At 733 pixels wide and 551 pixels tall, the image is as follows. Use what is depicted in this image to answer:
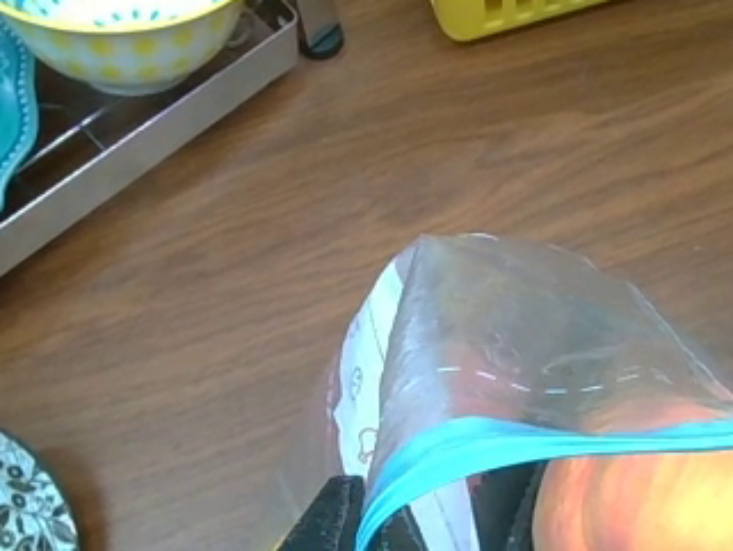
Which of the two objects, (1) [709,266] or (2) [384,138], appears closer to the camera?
(1) [709,266]

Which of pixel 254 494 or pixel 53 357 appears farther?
pixel 53 357

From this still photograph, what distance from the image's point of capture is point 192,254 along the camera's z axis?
417 millimetres

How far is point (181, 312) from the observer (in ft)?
1.333

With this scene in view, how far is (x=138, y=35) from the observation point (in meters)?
0.349

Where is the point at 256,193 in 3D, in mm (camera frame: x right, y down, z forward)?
(-51, -38, 427)

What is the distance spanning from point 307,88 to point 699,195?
0.637ft

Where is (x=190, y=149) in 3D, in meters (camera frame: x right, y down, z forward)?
(-0.084, -0.060, 0.441)

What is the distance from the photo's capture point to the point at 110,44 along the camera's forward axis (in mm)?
352

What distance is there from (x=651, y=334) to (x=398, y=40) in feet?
0.640

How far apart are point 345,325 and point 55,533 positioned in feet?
0.479

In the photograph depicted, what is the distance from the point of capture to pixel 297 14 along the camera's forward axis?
425 mm

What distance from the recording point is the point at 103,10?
0.428 m

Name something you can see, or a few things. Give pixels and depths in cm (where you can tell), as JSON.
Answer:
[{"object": "zip-top bag", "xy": [540, 328]}, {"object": "peach", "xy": [688, 545], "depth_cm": 21.0}, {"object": "zipper", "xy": [631, 440]}]

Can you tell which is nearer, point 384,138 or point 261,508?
point 261,508

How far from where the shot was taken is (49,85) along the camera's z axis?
0.424 m

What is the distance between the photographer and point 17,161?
0.374 m

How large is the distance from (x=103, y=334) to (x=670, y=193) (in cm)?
26.4
